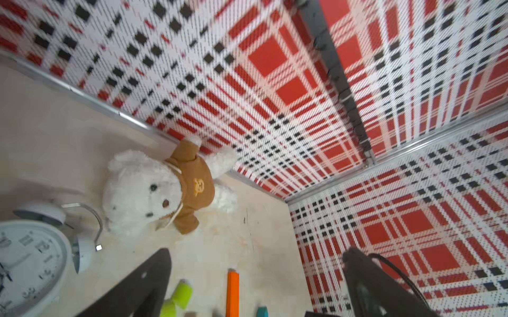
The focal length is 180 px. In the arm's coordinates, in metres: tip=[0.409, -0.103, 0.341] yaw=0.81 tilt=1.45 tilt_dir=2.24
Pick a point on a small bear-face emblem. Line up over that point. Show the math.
Small bear-face emblem: at (199, 186)
Spot straight below the gripper: below the picture
Error right in the picture ≈ 0.069 m
Error up in the picture ≈ 0.237 m
Picture right, in the arm's axes = (cos(yaw), sin(yaw)) = (cos(0.81), sin(0.81)) = (0.689, 0.724)
Picture up, in the arm's axes = (-sin(yaw), cos(yaw)) = (-0.724, 0.689)
Move = error right × picture right + error up × picture up = 0.069 × (0.689, 0.724) + 0.237 × (-0.724, 0.689) = (-0.124, 0.213) m
Goal = tip + move = (0.409, -0.103) + (-0.124, 0.213) = (0.285, 0.110) m
Distance to move = √((-0.124)² + 0.213²) = 0.246 m
Already lined up (within 0.02 m)? 0.246 ≥ 0.02, so no
